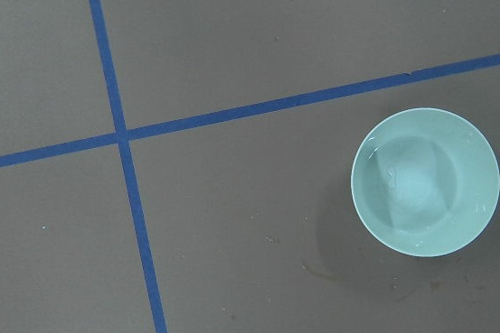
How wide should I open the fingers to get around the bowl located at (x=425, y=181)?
I'd say 12.0 centimeters.
